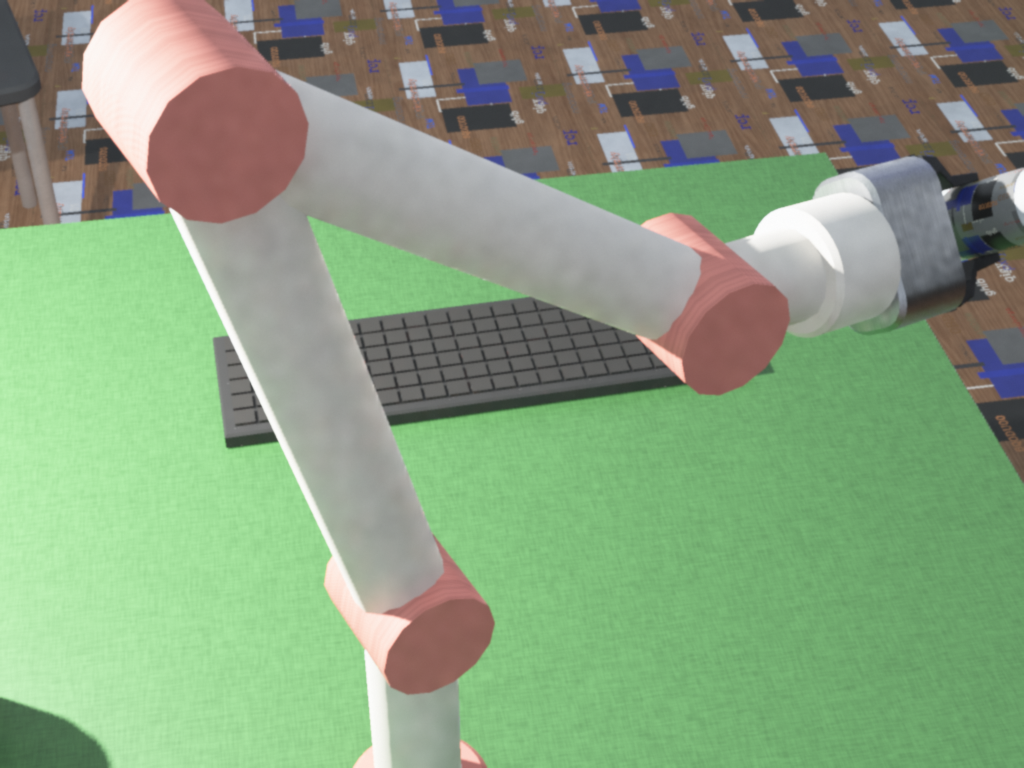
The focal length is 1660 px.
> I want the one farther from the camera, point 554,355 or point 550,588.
Point 554,355.
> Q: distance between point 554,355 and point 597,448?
Roughly 0.11 m.
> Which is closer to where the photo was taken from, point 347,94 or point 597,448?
Point 597,448.
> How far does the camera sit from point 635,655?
Roughly 1.14 m.
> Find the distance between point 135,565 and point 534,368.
Roughly 0.36 m.
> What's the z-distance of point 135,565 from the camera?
Roughly 1.20 m.
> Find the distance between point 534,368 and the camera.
Roughly 1.36 m.
